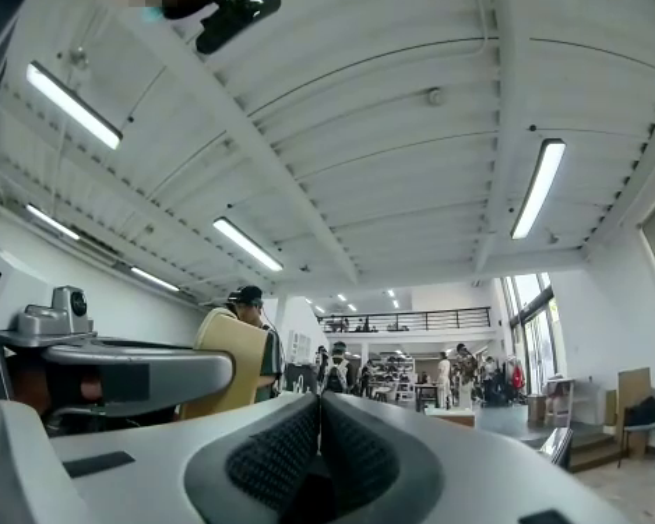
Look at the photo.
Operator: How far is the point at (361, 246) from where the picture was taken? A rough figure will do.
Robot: 3.4 m
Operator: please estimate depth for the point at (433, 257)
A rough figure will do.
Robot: 3.4 m
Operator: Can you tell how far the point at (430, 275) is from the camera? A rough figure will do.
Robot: 3.5 m
